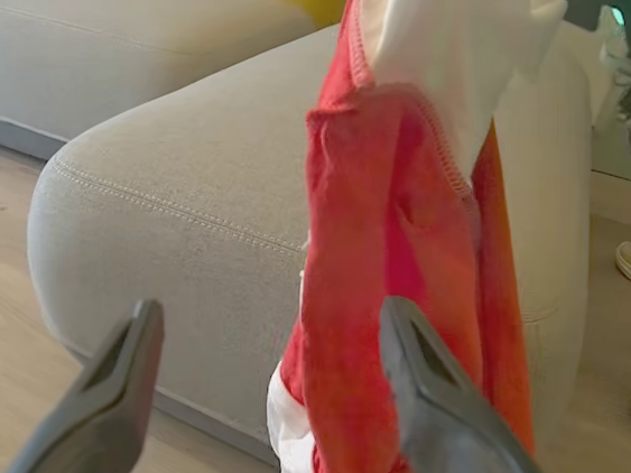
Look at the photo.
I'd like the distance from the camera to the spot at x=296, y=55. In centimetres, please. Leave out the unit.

84.4

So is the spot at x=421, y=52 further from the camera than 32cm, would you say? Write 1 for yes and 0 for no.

0

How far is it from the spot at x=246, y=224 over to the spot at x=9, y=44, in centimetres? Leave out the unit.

79.4

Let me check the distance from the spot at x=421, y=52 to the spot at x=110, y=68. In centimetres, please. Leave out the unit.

88.1

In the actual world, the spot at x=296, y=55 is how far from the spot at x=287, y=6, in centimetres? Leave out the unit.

44.1

